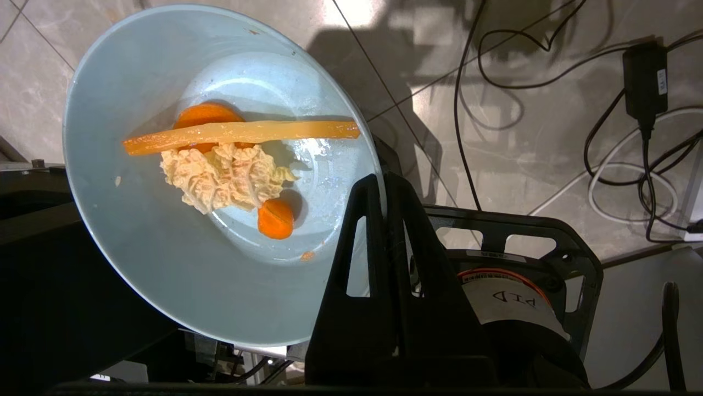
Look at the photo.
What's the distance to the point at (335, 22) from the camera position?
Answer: 67.7 centimetres.
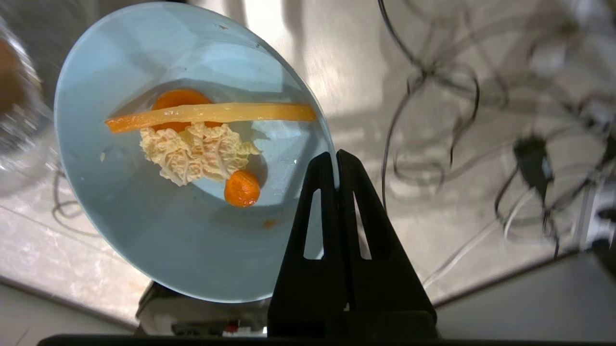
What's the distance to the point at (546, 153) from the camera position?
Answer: 62.2 centimetres.
